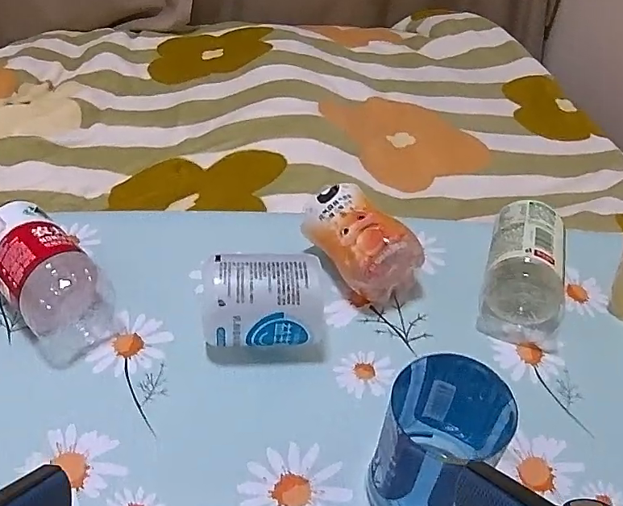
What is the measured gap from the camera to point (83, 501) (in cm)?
29.9

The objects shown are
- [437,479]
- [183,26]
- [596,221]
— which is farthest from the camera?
[183,26]

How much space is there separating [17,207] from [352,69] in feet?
2.96

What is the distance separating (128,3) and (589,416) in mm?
1354

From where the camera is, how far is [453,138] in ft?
3.34

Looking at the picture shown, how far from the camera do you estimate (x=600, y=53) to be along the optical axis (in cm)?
126.7

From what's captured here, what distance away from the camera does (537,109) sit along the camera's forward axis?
1111 mm

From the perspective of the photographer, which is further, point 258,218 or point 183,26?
point 183,26

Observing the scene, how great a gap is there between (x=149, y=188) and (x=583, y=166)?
710mm

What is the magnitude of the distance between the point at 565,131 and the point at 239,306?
0.90 metres

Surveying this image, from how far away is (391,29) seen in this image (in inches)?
58.26

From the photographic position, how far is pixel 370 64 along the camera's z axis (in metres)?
1.23

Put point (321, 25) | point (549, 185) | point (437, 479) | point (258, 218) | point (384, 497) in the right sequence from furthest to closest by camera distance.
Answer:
point (321, 25) > point (549, 185) > point (258, 218) > point (384, 497) > point (437, 479)

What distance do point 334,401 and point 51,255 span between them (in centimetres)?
20.6

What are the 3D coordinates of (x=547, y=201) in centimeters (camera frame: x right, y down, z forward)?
(35.8, -8.6, 86.5)

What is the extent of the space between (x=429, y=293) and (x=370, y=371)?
0.305 feet

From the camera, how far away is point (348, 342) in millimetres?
409

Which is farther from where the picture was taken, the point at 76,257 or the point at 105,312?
the point at 105,312

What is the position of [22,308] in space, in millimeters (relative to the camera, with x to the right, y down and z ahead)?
(-188, 33, 360)

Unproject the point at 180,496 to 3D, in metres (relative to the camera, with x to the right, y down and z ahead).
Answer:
(-0.072, 0.135, 0.309)

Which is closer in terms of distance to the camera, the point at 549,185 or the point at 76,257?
the point at 76,257

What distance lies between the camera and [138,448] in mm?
330

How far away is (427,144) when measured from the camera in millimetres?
993
